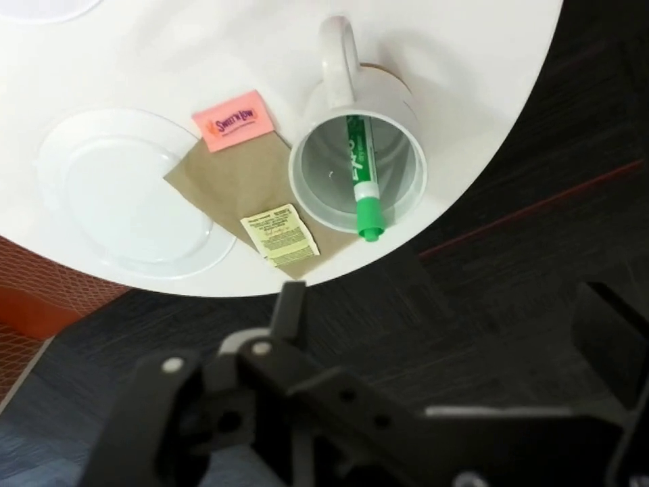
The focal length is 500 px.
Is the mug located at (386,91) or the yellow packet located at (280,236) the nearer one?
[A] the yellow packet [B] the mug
B
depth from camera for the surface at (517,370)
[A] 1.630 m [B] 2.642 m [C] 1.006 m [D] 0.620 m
A
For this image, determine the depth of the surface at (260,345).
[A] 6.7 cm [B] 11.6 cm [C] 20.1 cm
B
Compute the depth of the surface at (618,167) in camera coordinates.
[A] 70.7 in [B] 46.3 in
B
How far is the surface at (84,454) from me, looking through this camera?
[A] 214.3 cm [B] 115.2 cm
A
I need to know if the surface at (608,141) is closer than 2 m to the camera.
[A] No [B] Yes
B
